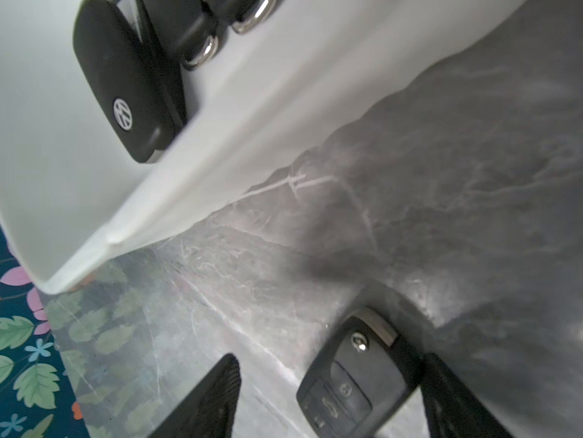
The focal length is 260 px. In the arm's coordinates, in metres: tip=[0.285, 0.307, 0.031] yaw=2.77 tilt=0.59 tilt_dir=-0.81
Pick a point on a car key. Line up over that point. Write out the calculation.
Car key: pixel (357, 382)
Where the gripper would land: (326, 362)
Offset right in the image: about 0.013 m
Offset up in the image: about -0.003 m
Image right, in the arm's axes = (cos(yaw), sin(yaw)) = (cos(2.77), sin(2.77)) = (-0.932, 0.363)
Image up, in the arm's axes = (-sin(yaw), cos(yaw)) = (-0.363, -0.932)
Move = offset right * image right + offset up * image up = 0.013 * (-0.932, 0.363) + (-0.003) * (-0.363, -0.932) = (-0.011, 0.008) m
Target = tip + move = (0.285, 0.307) + (-0.011, 0.008) = (0.274, 0.315) m
Distance to move = sqrt((-0.011)^2 + 0.008^2) = 0.014 m
Already lined up (within 0.02 m)? 0.014 < 0.02, so yes
